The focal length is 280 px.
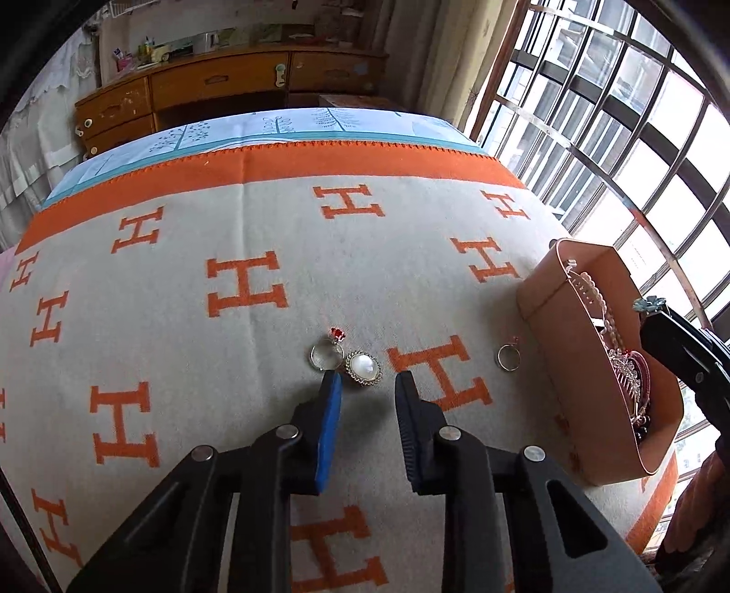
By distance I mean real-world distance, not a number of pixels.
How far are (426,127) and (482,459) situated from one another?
0.43 m

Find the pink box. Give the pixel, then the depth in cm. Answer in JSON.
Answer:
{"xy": [543, 292], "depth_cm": 15.3}

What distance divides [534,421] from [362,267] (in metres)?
0.14

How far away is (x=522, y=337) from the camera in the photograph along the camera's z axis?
16.4 cm

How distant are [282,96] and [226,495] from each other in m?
1.08

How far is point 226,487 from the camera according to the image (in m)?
0.06

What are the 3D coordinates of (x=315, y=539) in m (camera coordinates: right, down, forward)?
(-0.020, 0.097, 0.088)

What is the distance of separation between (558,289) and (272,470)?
0.564 ft

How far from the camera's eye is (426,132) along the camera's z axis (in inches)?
13.46

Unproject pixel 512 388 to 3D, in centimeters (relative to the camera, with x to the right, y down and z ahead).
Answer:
(8.7, 4.6, 14.3)

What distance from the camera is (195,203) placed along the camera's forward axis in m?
0.18

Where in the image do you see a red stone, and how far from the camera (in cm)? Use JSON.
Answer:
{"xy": [337, 334], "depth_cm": 13.8}

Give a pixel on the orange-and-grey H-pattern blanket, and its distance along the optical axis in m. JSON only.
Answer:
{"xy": [228, 365], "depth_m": 0.124}

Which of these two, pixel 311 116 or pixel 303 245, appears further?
pixel 311 116

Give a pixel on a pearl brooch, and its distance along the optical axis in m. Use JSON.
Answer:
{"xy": [364, 368], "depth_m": 0.133}

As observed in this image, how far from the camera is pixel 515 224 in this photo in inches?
9.44

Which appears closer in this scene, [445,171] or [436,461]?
[436,461]

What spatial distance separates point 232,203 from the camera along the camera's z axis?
0.614 feet

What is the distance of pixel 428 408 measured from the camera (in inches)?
3.59

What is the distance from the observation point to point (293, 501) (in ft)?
0.32

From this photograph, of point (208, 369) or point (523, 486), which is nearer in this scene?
point (523, 486)
